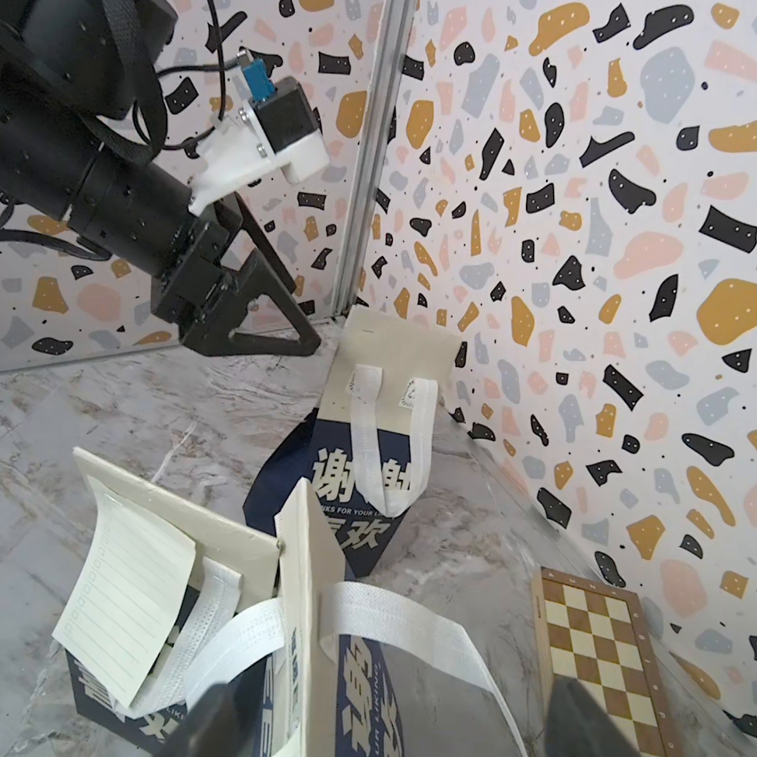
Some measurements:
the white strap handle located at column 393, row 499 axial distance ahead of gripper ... 0.334 m
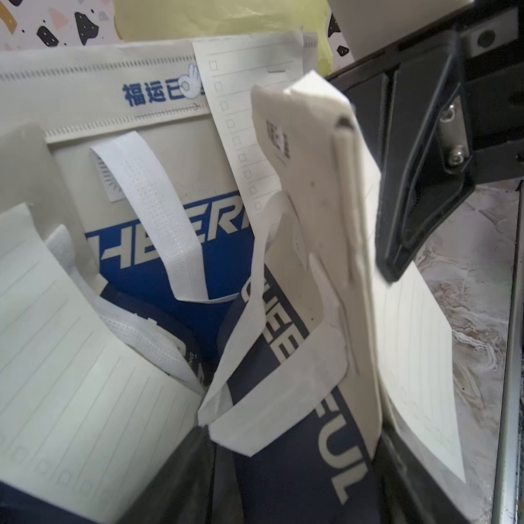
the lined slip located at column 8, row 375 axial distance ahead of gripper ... 0.013 m
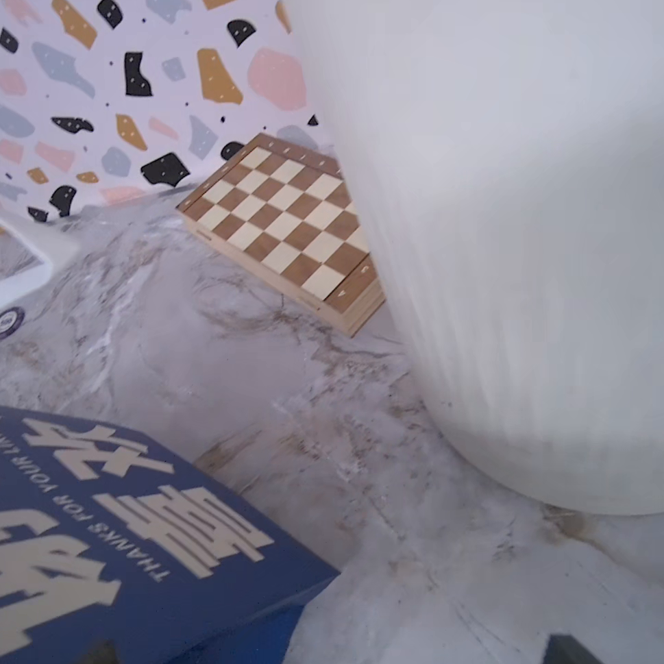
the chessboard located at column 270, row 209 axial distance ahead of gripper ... 0.367 m
